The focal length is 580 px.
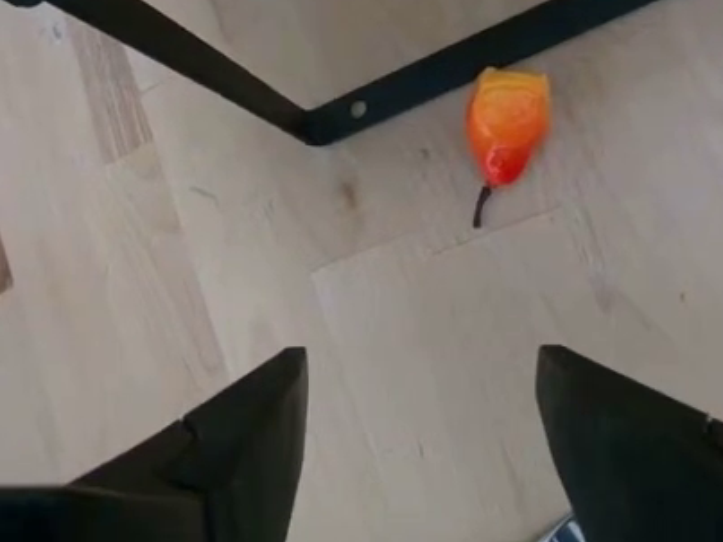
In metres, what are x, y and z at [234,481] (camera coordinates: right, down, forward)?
(-0.014, 0.024, 0.065)

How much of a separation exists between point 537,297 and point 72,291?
0.200 m

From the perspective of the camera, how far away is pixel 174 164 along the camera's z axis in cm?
23.9

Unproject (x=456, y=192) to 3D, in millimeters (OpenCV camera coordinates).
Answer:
(33, -27, 202)

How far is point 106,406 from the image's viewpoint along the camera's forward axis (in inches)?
9.98

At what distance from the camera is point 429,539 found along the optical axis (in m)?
0.206

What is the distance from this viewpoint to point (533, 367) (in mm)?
195

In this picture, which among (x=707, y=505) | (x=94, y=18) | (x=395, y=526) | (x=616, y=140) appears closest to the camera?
(x=707, y=505)

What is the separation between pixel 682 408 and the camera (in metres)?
0.077

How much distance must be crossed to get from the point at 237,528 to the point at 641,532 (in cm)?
5.0

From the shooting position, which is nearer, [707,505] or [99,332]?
[707,505]

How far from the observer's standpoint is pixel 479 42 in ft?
0.651

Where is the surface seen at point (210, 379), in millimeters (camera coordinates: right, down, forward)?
(-61, 44, 234)

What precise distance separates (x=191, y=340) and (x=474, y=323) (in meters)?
0.115

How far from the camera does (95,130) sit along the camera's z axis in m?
0.252

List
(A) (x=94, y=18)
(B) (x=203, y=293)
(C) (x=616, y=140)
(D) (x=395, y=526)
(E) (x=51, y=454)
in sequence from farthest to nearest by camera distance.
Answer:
(E) (x=51, y=454), (B) (x=203, y=293), (D) (x=395, y=526), (C) (x=616, y=140), (A) (x=94, y=18)

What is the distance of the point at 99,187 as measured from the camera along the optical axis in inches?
9.92

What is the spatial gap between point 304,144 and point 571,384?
0.156 meters

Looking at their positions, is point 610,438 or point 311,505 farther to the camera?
point 311,505

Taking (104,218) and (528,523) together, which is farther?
(104,218)

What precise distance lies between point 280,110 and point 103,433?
0.543ft

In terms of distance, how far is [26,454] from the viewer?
10.66 inches

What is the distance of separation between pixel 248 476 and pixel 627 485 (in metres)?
0.049
